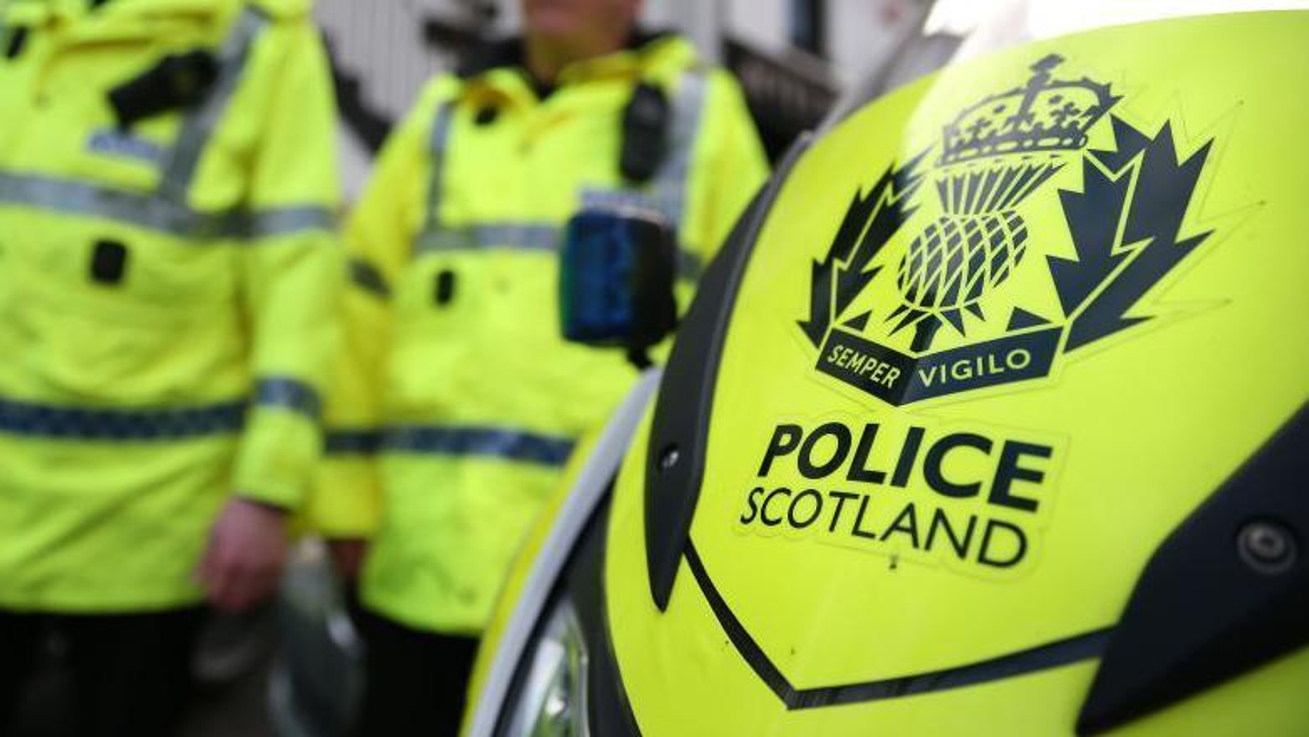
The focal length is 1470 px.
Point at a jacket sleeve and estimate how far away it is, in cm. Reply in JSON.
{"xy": [285, 257], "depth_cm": 170.8}
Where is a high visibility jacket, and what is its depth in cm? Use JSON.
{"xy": [498, 309], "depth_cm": 179.0}
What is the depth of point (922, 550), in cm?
78.1
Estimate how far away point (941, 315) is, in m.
0.854
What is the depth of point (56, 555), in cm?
162.4
